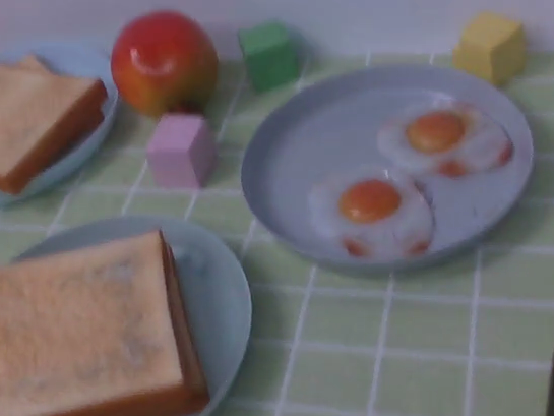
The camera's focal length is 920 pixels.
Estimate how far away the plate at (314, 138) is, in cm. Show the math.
Physical size ~ 18.5 cm
Opposite edges: (243, 193), (531, 145)
Apparent size = sqrt((531 - 243)**2 + (193 - 145)**2) = 292 px
Distance = focal length * physical size / apparent size = 920 * 18.5 / 292 = 58.3 cm
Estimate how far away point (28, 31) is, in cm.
77.8
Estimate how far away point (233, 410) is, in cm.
49.5
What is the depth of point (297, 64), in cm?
72.8
